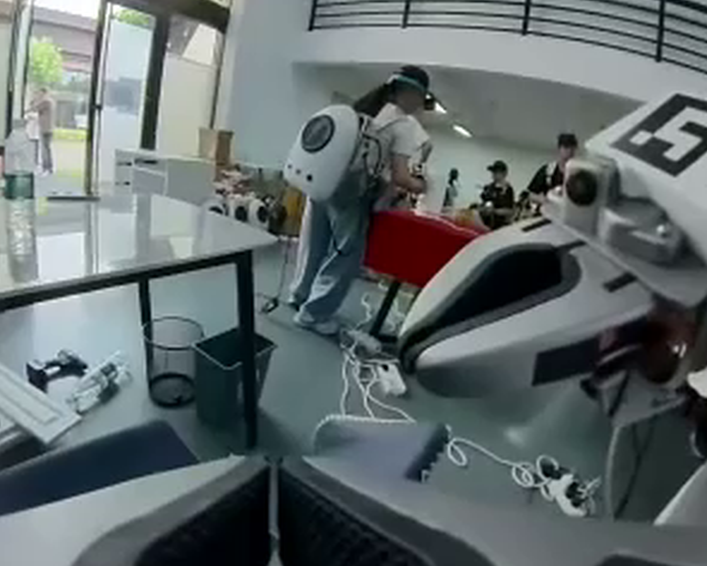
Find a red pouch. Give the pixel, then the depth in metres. Not in the image.
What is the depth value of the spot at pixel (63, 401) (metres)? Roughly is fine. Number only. 1.0
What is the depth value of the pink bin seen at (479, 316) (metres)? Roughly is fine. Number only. Not found.
